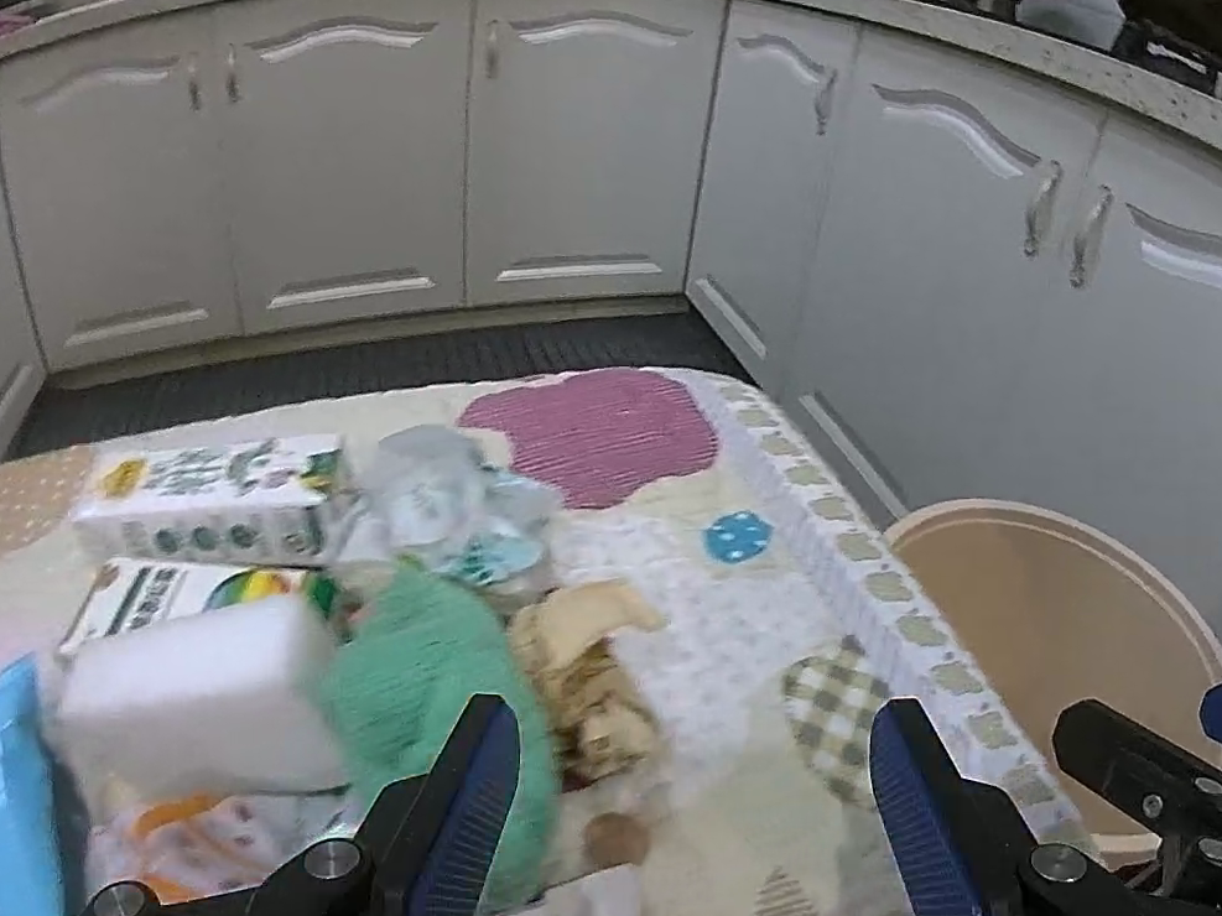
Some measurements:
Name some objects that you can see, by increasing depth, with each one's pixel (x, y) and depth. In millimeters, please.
- green cloth: [393, 696]; 163 mm
- white sponge block: [221, 701]; 163 mm
- white green carton: [270, 500]; 256 mm
- crumpled clear plastic bag: [430, 495]; 258 mm

